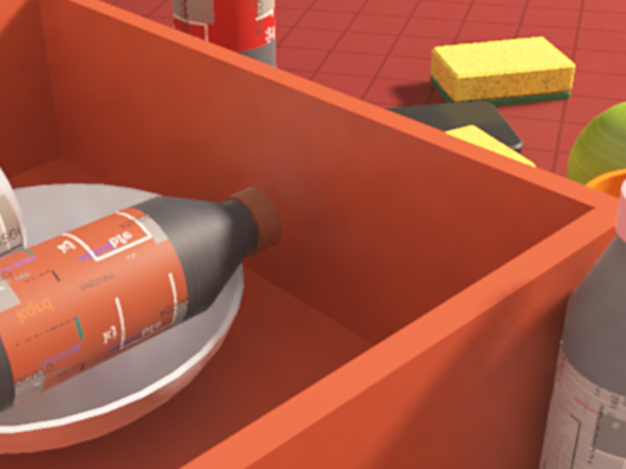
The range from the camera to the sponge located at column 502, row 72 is 70 centimetres.
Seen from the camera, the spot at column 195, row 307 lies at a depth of 41 centimetres.
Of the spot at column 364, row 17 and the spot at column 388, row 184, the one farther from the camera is the spot at column 364, row 17.
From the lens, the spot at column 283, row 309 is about 50 centimetres away.
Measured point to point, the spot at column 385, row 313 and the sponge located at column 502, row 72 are 30 centimetres apart.
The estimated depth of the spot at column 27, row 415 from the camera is 43 centimetres.
